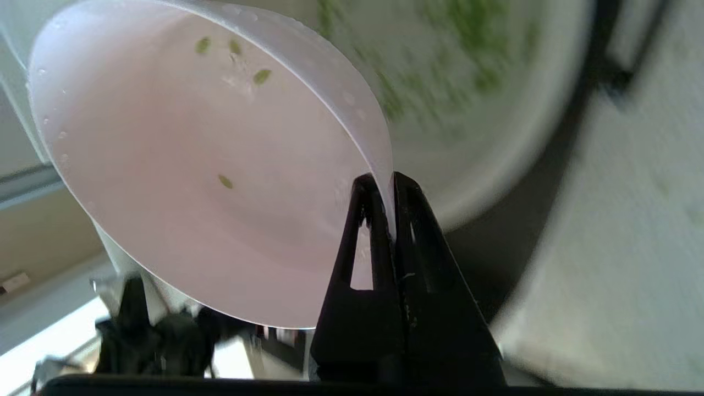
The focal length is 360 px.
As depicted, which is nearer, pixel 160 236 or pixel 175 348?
pixel 160 236

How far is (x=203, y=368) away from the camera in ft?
1.86

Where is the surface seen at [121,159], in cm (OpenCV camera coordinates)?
(-11.7, -2.1, 17.8)

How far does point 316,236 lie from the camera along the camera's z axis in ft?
0.65

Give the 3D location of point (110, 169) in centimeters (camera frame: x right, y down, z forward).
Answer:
(-12.1, -1.5, 17.5)

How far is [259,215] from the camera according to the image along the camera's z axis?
20.7 cm

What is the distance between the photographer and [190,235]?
0.659ft

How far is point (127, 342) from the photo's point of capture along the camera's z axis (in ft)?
1.60

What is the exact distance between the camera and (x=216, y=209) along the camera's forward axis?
207 millimetres

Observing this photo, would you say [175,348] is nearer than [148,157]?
No

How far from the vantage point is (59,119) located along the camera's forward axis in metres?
0.15

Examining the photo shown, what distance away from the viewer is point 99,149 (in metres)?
0.17

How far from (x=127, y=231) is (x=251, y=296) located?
7.2 centimetres

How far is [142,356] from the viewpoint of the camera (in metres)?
0.50

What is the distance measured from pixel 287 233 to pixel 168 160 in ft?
0.25

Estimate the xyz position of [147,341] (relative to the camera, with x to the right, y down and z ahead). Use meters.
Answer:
(-0.295, 0.203, 0.501)

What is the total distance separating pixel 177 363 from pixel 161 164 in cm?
46.1

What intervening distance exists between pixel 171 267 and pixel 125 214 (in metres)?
0.04
